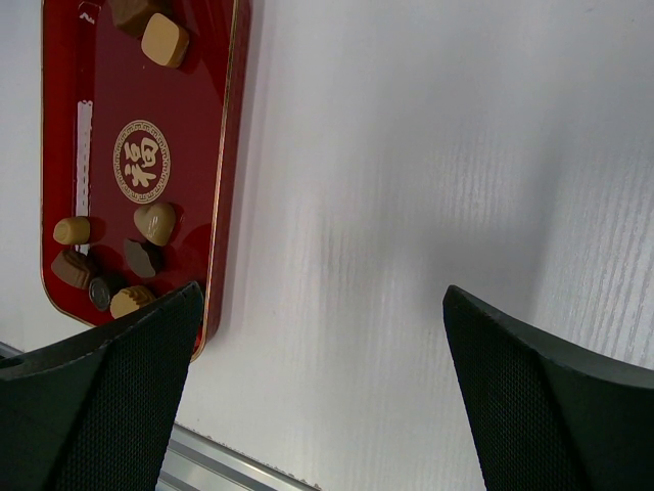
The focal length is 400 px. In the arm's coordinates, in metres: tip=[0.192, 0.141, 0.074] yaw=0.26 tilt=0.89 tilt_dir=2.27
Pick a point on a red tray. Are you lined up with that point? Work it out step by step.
Red tray: at (107, 97)
Going straight down, the gripper lands at: (377, 271)
Offset right in the image ≈ -0.196 m
Offset up in the image ≈ 0.106 m
Image right, in the arm's axes = (cos(yaw), sin(yaw)) = (cos(0.26), sin(0.26)) = (0.966, 0.257)
Image up, in the arm's axes = (-sin(yaw), cos(yaw)) = (-0.257, 0.966)
Move = offset right × image right + offset up × image up = -0.196 × (0.966, 0.257) + 0.106 × (-0.257, 0.966) = (-0.217, 0.052) m
Target = tip + move = (0.192, 0.141) + (-0.217, 0.052) = (-0.025, 0.193) m
Distance to move = √((-0.217)² + 0.052²) = 0.223 m
Lined up (within 0.02 m)? 0.223 ≥ 0.02, so no
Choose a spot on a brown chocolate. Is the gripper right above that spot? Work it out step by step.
Brown chocolate: at (74, 268)
Going straight down, the gripper lands at: (377, 271)
Offset right in the image ≈ -0.219 m
Offset up in the image ≈ -0.013 m
Image right, in the arm's axes = (cos(yaw), sin(yaw)) = (cos(0.26), sin(0.26)) = (0.966, 0.257)
Image up, in the arm's axes = (-sin(yaw), cos(yaw)) = (-0.257, 0.966)
Move = offset right × image right + offset up × image up = -0.219 × (0.966, 0.257) + (-0.013) × (-0.257, 0.966) = (-0.208, -0.069) m
Target = tip + move = (0.192, 0.141) + (-0.208, -0.069) = (-0.016, 0.072) m
Distance to move = √((-0.208)² + (-0.069)²) = 0.219 m
Lined up (within 0.02 m)? 0.219 ≥ 0.02, so no
